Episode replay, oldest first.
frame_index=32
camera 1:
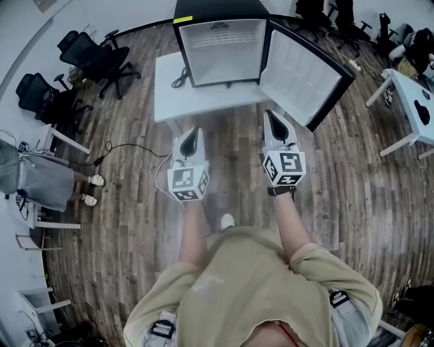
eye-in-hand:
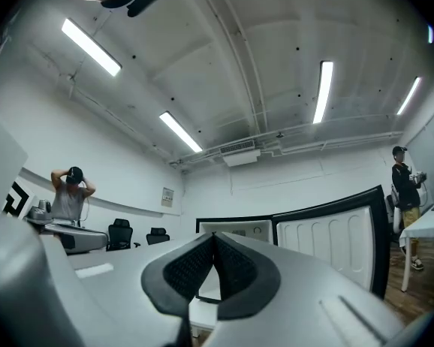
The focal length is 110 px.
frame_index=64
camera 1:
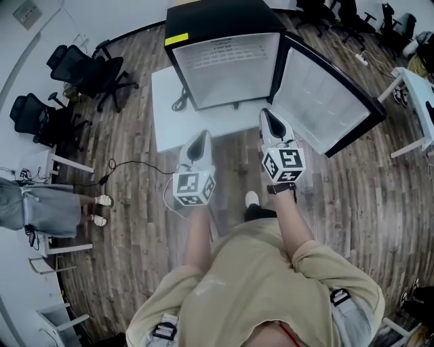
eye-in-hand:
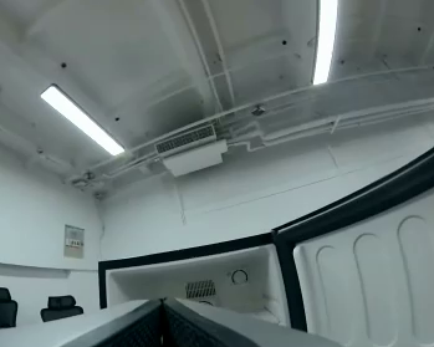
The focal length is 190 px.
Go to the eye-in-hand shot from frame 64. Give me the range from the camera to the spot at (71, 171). Looks like 2.71 meters.
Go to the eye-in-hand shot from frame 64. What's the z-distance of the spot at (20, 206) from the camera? About 1.73 meters from the camera.
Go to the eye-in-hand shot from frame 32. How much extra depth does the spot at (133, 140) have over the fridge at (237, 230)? Estimated 1.91 meters.
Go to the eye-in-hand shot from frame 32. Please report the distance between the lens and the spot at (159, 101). It's about 1.93 meters away.
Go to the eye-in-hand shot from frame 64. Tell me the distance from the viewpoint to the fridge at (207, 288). Roughly 0.50 meters from the viewpoint.
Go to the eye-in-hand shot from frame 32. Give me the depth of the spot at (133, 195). 2.42 meters from the camera.
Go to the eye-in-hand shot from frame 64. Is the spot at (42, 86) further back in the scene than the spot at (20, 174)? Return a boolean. False
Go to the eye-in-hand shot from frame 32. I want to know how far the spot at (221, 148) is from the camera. It's about 2.98 meters away.
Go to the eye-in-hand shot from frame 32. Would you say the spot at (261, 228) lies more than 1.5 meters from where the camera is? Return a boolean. False
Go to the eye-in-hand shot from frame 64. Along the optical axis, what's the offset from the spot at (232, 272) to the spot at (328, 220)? Roughly -0.27 meters.
